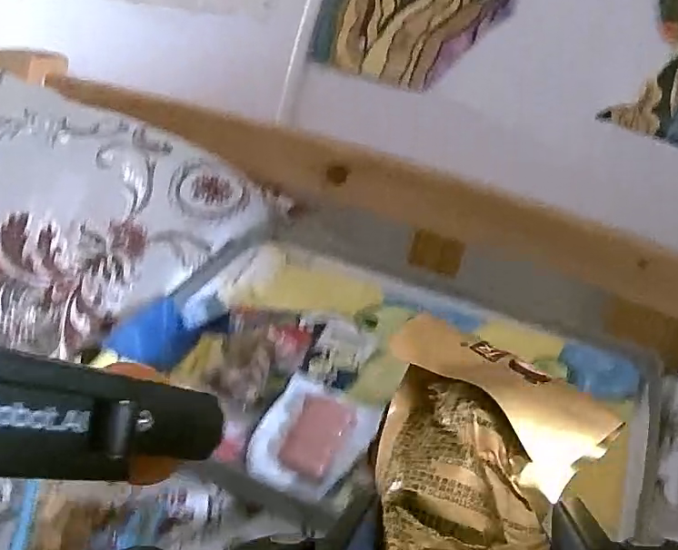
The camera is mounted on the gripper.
The camera sees the gold snack pouch near column 461, row 524 at a depth of 128 mm.
Measured from the camera, the spot at pixel column 646, row 162 is 586 mm away.
As the crow flies, the gold snack pouch near column 461, row 524 to the spot at pixel column 673, row 169 is 555 mm.
Between the spot at pixel column 481, row 169 and the spot at pixel column 195, row 336, the greater distance from the camera belongs to the spot at pixel column 481, row 169.
The picture puts the spot at pixel column 673, row 169 at a depth of 578 mm.
